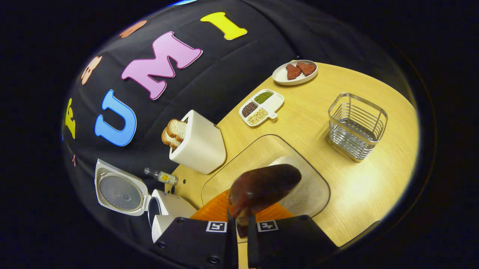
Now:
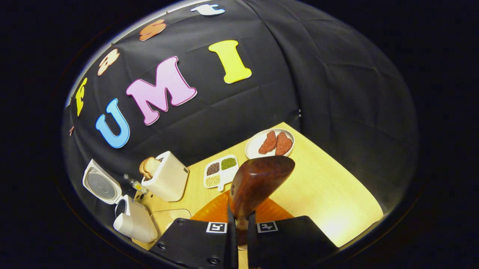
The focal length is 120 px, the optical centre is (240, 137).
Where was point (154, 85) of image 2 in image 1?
[153, 58]
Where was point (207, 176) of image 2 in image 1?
[247, 117]
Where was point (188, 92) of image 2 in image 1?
[194, 52]
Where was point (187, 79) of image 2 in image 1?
[188, 43]
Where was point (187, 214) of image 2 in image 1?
[247, 168]
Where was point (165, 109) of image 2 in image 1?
[172, 75]
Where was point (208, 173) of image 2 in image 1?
[245, 115]
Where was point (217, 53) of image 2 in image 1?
[210, 21]
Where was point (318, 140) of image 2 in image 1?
hidden
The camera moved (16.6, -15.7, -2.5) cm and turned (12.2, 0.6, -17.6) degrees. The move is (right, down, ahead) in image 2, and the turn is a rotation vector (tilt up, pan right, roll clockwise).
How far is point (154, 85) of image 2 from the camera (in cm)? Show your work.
Same point in image 1: (153, 58)
Lens distortion: too large to triangulate
Estimated depth ≈ 44.8 cm
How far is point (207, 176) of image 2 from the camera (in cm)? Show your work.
Same point in image 1: (247, 117)
Lens distortion: too large to triangulate
Estimated depth ≈ 45.4 cm
